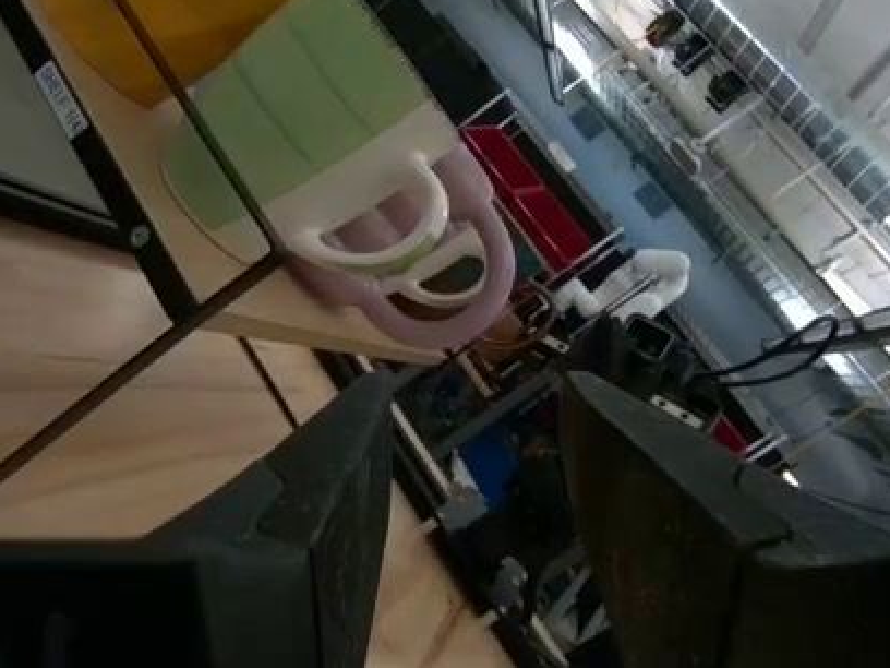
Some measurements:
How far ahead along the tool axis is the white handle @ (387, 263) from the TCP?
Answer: 0.161 metres
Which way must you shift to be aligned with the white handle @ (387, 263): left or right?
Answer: left
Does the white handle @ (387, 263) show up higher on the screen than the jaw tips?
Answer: yes
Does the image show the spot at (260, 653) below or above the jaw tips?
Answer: below
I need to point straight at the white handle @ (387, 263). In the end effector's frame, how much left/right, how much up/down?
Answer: 0.023 metres left; 0.029 metres down
